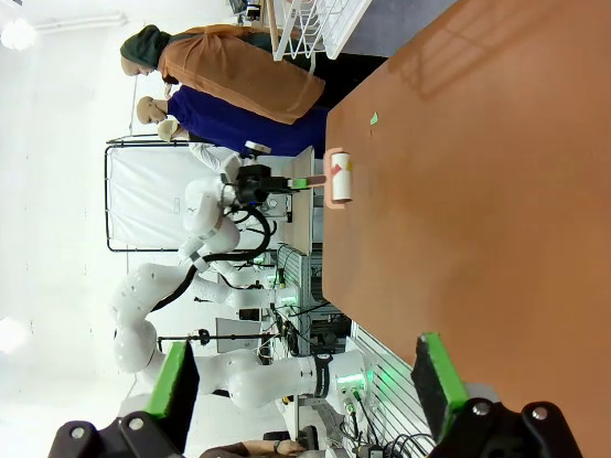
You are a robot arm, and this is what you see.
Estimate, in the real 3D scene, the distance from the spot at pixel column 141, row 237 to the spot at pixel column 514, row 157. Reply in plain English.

Roughly 310 centimeters in a straight line.

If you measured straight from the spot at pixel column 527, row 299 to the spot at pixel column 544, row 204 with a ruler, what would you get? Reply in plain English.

11 centimeters or so.

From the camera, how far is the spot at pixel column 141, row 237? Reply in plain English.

I'd say 309 centimeters.

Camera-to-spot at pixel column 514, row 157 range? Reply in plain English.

About 44 centimeters.

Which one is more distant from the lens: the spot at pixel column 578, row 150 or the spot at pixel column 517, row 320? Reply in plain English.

That would be the spot at pixel column 517, row 320.

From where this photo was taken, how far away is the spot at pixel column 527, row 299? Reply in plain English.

Roughly 40 centimeters from the viewpoint.

